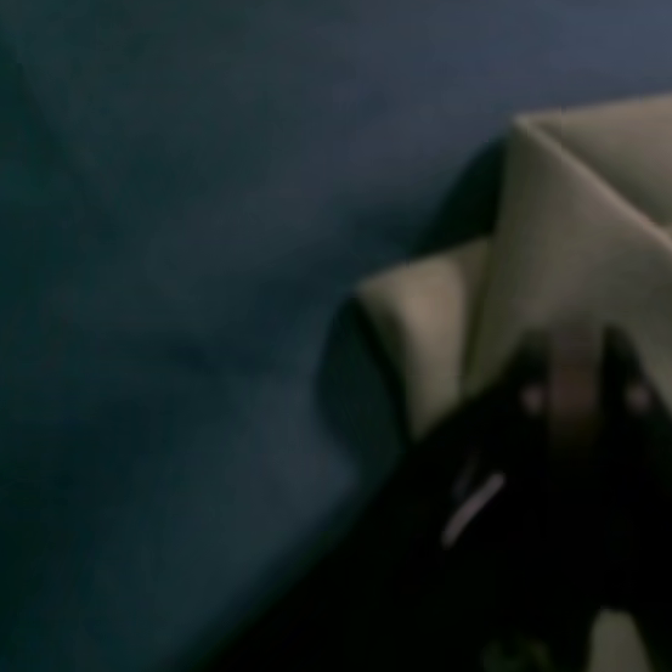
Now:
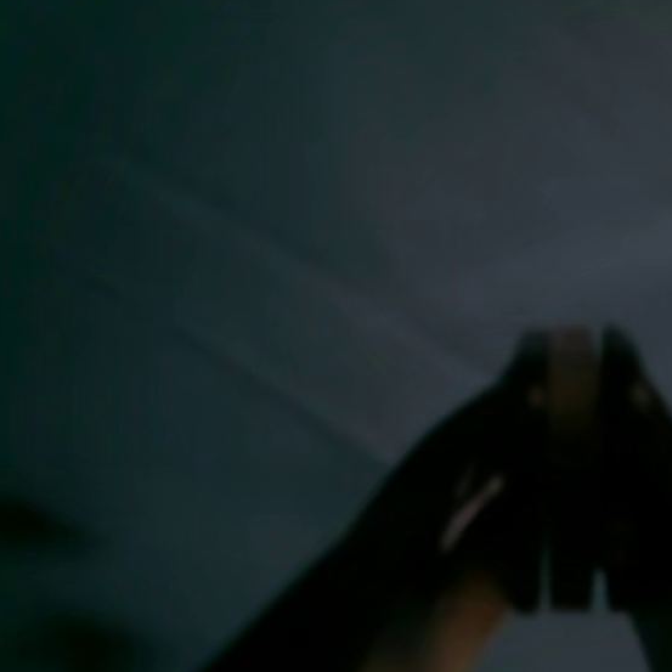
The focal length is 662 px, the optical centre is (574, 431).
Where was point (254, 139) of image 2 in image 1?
out of view
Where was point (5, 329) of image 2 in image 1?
out of view
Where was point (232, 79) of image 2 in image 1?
out of view
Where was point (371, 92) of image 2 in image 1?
out of view
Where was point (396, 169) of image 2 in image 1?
out of view
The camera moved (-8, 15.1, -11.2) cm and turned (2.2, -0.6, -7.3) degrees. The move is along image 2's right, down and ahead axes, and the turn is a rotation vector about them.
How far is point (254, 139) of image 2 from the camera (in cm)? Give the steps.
In image 1: out of view, so can't triangulate
Depth by eye ≈ 17.1 cm
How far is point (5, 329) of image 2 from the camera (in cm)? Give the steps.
In image 1: out of view, so can't triangulate
Depth by eye ≈ 15.0 cm
